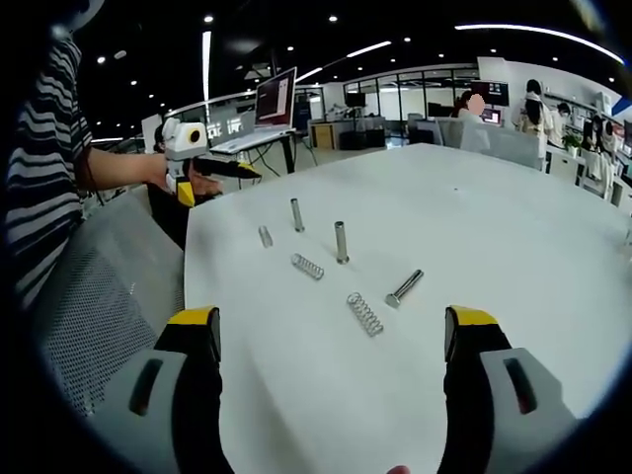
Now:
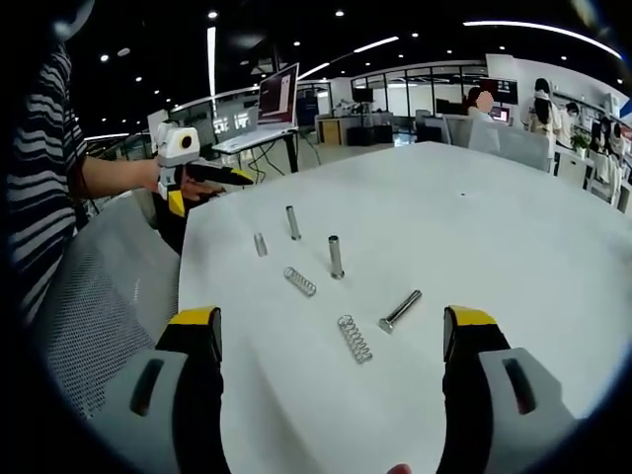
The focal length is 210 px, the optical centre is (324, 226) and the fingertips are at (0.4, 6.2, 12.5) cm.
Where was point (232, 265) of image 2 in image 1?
[237, 257]
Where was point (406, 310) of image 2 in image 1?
[411, 287]
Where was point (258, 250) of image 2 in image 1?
[263, 242]
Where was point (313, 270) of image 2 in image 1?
[319, 256]
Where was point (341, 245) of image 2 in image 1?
[345, 231]
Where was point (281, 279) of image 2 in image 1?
[288, 266]
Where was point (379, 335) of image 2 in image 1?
[387, 311]
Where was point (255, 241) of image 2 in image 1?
[260, 233]
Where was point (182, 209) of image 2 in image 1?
[191, 200]
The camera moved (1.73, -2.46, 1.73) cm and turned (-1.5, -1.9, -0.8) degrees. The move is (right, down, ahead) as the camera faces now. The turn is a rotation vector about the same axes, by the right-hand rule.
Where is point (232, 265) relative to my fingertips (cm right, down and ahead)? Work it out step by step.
Match in image 1: (237, 257)
Lens distortion: too large to triangulate
Estimated depth ~ 32.1 cm
Right of the camera ~ -15.3 cm
Down from the camera ~ 6.4 cm
From the fingertips = (right, down, depth) - fingertips = (-15.3, 6.4, 32.1) - (0.4, 6.2, 12.5) = (-15.7, 0.2, 19.6) cm
Would the fingertips close on that exact spot? no
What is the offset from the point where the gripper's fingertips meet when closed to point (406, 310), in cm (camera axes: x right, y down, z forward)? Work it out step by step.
Match in image 1: (411, 287)
Lens distortion: too large to triangulate
Estimated depth ~ 20.5 cm
Right of the camera ~ 9.1 cm
Down from the camera ~ 9.2 cm
From the fingertips = (right, down, depth) - fingertips = (9.1, 9.2, 20.5) - (0.4, 6.2, 12.5) = (8.7, 3.0, 8.0) cm
Would the fingertips close on that exact spot? no
